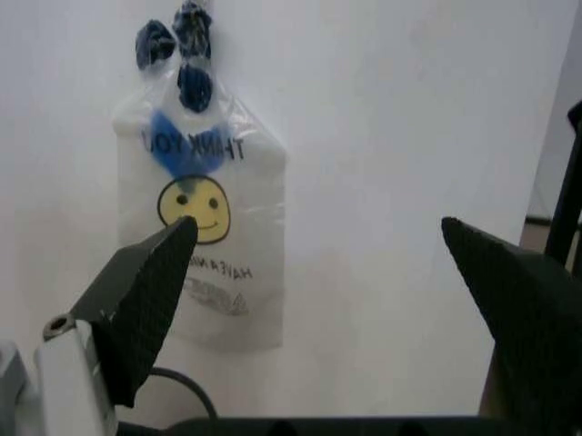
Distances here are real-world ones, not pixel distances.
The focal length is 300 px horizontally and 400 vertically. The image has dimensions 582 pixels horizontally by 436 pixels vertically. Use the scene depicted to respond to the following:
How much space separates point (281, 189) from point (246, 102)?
110mm

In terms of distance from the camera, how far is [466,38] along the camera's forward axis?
39.1 centimetres

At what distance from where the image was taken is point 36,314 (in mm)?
550

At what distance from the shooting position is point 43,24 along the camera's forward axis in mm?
443

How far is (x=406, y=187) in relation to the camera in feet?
1.441

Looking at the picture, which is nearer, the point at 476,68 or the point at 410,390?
the point at 476,68

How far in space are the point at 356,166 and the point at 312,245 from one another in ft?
0.376

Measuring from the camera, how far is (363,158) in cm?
43.6

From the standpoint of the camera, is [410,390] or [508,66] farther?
[410,390]

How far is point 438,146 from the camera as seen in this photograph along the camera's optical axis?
42.4 centimetres

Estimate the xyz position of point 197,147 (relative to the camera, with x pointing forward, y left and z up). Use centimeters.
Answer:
(45.8, 13.9, 8.5)

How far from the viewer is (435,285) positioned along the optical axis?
46.5 cm

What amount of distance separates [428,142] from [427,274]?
0.155 m

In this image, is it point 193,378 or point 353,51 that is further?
point 193,378

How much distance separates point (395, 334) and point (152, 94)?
48.0 cm

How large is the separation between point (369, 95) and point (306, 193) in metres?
0.139

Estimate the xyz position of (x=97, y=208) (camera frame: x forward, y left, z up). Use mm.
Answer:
(494, 320, 15)

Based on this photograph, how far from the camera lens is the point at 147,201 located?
0.482m

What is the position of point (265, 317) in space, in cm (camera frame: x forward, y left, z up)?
(50.2, 3.7, -12.4)

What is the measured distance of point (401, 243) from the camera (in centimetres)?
45.7

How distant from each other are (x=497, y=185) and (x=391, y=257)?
170 millimetres
